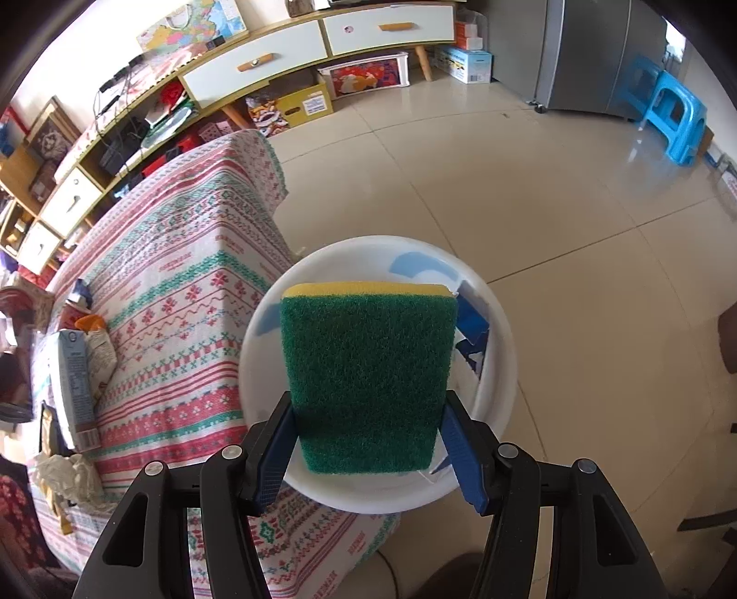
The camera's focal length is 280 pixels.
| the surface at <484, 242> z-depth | 0.532 m |
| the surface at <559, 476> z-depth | 0.063 m |
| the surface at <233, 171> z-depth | 0.277 m |
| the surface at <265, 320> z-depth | 0.199 m |
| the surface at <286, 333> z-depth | 0.094 m |
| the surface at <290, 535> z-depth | 0.162 m |
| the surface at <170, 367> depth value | 0.183 m |
